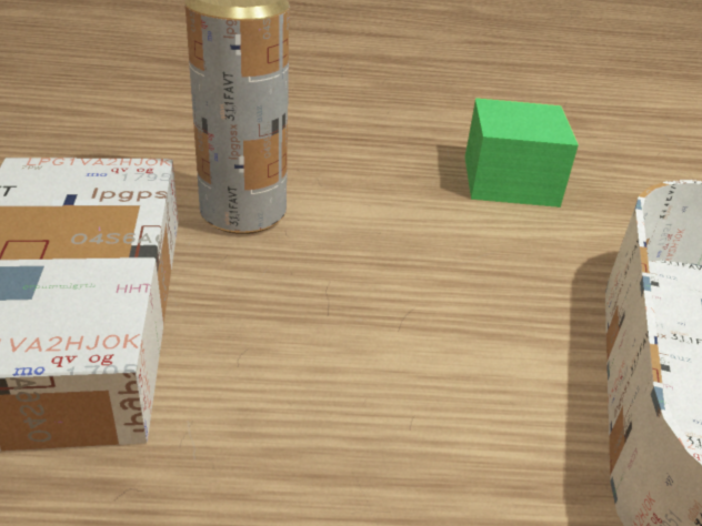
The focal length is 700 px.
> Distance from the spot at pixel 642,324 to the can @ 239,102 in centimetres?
22.4
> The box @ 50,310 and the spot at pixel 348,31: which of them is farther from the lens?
spot at pixel 348,31
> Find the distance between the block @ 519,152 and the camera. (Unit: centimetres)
44.8
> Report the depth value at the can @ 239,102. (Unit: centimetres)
36.5
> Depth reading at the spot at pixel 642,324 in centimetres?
29.6
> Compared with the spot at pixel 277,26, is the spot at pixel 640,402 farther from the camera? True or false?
False.
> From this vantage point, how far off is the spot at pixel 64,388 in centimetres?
26.8
